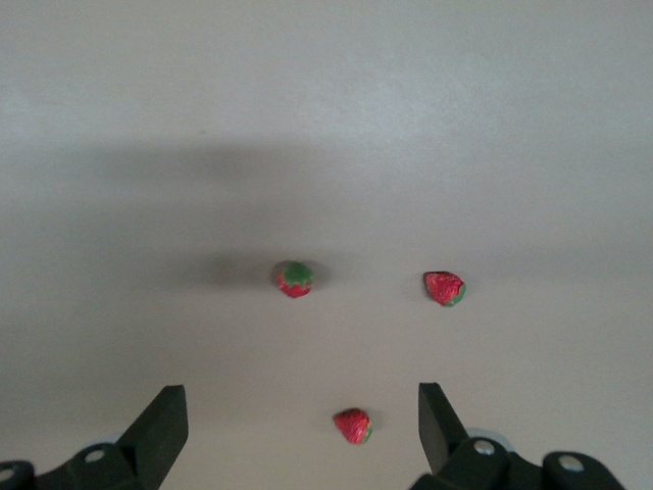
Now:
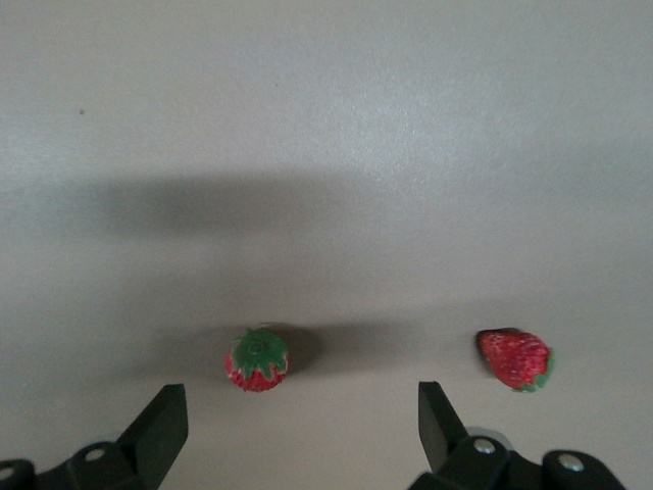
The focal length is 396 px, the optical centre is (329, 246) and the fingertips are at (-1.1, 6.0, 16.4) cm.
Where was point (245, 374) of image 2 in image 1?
[290, 285]
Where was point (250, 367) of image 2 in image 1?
[293, 281]
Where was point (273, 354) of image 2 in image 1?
[306, 275]
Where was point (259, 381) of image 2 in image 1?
[296, 290]
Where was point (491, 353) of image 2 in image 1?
[430, 284]
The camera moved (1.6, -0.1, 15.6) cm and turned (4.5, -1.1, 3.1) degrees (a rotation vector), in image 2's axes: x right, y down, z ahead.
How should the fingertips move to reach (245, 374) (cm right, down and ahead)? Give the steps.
Same point in image 1: (290, 285)
Lens distortion: small
Without the rotation = (290, 285) rotated by (-4.5, 1.1, -3.1) degrees = (300, 318)
Disparity in y = 318 - 374 = -56 px
Pixels from centre = 318 - 246 = 72 px
Depth = (focal length * move down - pixels from centre * move ahead) / disparity = (396 * (-0.1) - 72 * 15.6) / (-56) = (-39.6 - 1123.2) / (-56) = -1162.8 / (-56) = 20.8 cm
Right of the camera = (x - centre x) * depth / focal length = (245 - 329) * 20.8 / 396 = -4.4 cm
Down from the camera = (y - centre y) * depth / focal length = (374 - 246) * 20.8 / 396 = 6.7 cm
Offset = (right, down, depth) - fingertips = (-4.4, 6.7, 20.8) - (-1.1, 6.0, 16.4) = (-3.3, 0.7, 4.4) cm
Is that point where the fingertips would close? no
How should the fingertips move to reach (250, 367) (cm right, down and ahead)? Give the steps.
Same point in image 1: (293, 281)
Lens distortion: small
Without the rotation = (293, 281) rotated by (-4.5, 1.1, -3.1) degrees = (303, 314)
Disparity in x = 303 - 250 = 53 px
Pixels from centre = 303 - 329 = -26 px
Depth = (focal length * move right - pixels from centre * move ahead) / disparity = (396 * 1.6 - (-26) * 15.6) / 53 = (633.6 - (-405.6)) / 53 = 1039.2 / 53 = 19.6 cm
Right of the camera = (x - centre x) * depth / focal length = (250 - 329) * 19.6 / 396 = -3.9 cm
Down from the camera = (y - centre y) * depth / focal length = (367 - 246) * 19.6 / 396 = 6.0 cm
Offset = (right, down, depth) - fingertips = (-3.9, 6.0, 19.6) - (-1.1, 6.0, 16.4) = (-2.8, 0.0, 3.2) cm
Is that point where the fingertips would close? no
